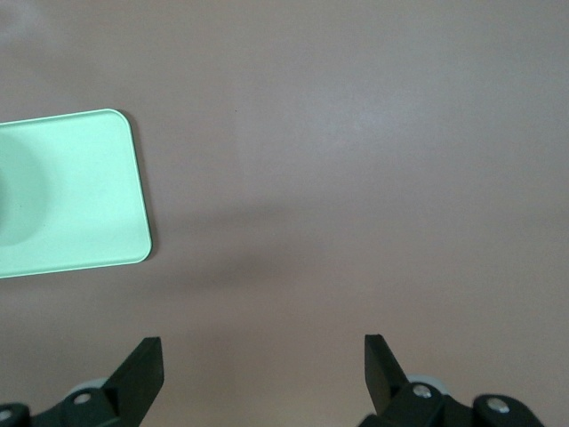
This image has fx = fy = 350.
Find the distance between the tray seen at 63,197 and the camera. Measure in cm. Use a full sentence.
The z-distance from the camera to the tray seen at 63,197 is 59.7 centimetres.

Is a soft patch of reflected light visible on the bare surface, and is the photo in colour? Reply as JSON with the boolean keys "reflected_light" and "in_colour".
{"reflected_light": true, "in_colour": true}

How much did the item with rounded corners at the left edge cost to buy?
The photo doesn't show its price, so I can't tell.

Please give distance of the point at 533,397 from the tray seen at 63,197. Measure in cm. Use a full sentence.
The straight-line distance between the point at 533,397 and the tray seen at 63,197 is 91.6 centimetres.

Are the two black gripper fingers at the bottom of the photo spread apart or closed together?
The two black gripper fingers are spread apart.

